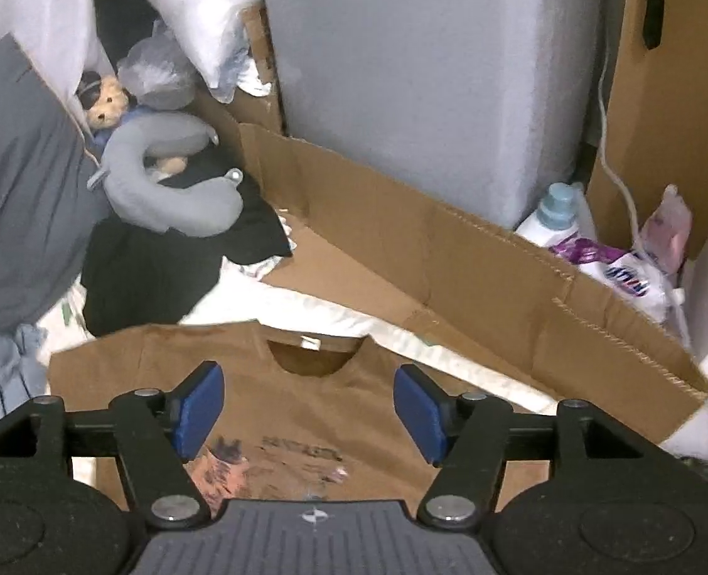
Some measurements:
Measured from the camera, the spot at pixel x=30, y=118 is 25.1 inches away.
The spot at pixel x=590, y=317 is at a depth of 21.4 inches.
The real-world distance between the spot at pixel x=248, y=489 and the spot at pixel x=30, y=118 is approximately 28.4 inches.
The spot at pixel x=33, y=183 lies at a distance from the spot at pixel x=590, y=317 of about 36.2 inches.
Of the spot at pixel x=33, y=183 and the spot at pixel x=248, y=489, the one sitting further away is the spot at pixel x=33, y=183.
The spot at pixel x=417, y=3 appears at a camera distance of 18.9 inches.
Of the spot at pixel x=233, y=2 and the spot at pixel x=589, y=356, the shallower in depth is the spot at pixel x=589, y=356.
